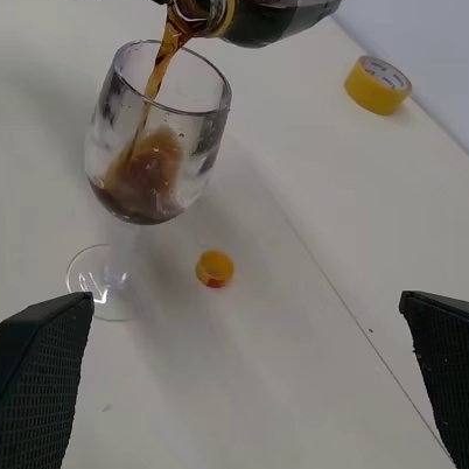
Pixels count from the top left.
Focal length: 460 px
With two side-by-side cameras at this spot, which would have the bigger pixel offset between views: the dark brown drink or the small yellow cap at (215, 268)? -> the dark brown drink
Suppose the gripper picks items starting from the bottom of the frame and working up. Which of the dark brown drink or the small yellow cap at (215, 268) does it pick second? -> the dark brown drink
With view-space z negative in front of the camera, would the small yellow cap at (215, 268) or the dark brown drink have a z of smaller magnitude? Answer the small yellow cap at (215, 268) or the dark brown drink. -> the dark brown drink
